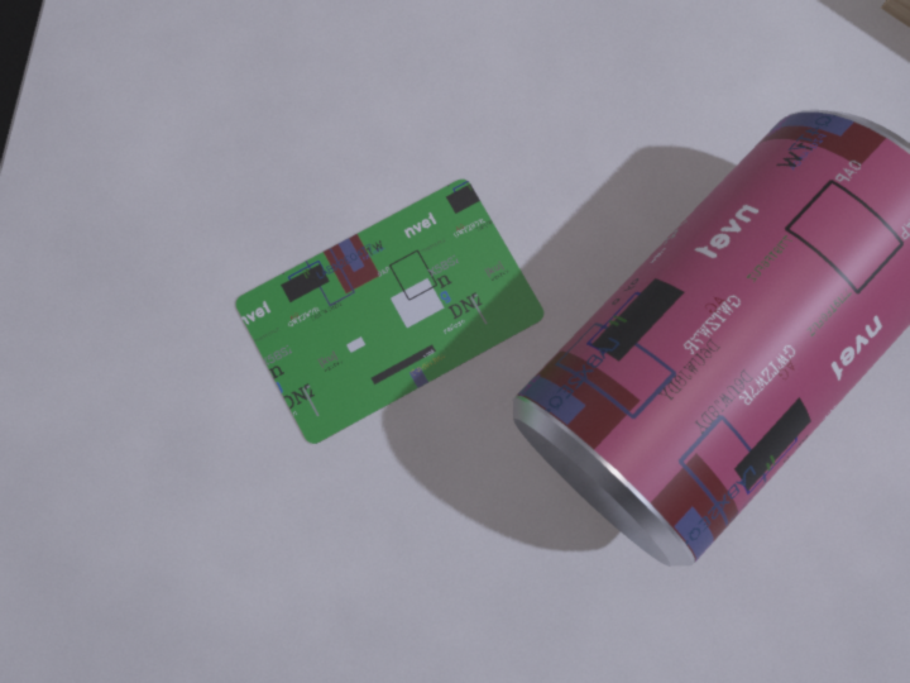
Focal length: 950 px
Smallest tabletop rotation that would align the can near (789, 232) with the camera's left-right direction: 46°
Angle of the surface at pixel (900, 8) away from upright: 0°
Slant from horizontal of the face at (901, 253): 25°
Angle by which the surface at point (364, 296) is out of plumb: 90°
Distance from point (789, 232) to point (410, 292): 11.9 centimeters
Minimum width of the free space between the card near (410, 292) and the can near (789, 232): 2.2 centimeters
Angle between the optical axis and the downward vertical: 9°
